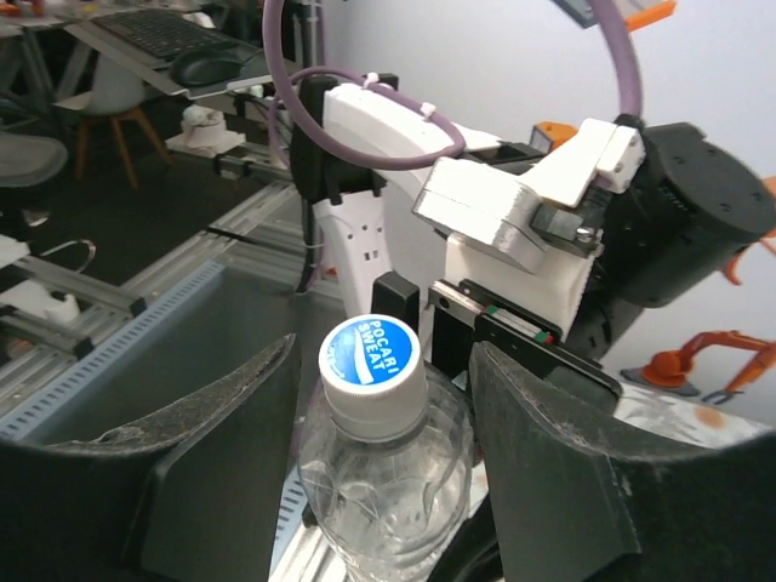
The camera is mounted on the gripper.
Hey, the place where the bottle seen at column 386, row 431 is: how would the white cap seen at column 370, row 363 have to move to get there, in the camera's left/right, up/down and forward/back? I need it in centimeters. Use signs: + is left and up and forward.
-0.4, -2.0, 0.3
Would you say the white cap seen at column 370, row 363 is narrower than 5 cm? (Y/N)
Y
